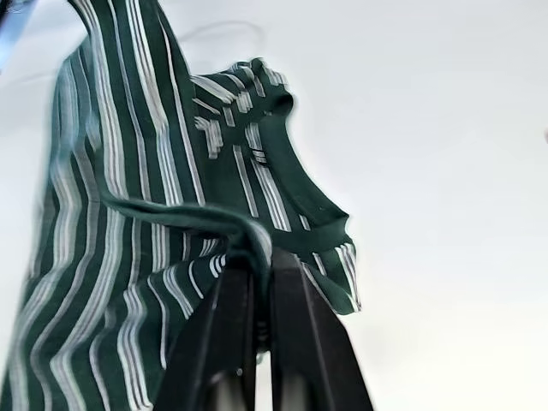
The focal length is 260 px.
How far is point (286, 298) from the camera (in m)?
0.065
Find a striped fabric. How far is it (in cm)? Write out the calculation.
Pixel: (175, 173)
Opposite edges: (43, 199), (354, 254)
Size in the image = √((354 - 43)² + (254 - 199)²) = 316 px
Physical size ≈ 26.3 cm
Distance = focal length × physical size / size in the image = 260 × 26.3 / 316 = 21.6 cm
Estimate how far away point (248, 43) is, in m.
0.318
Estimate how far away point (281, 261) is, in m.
0.075
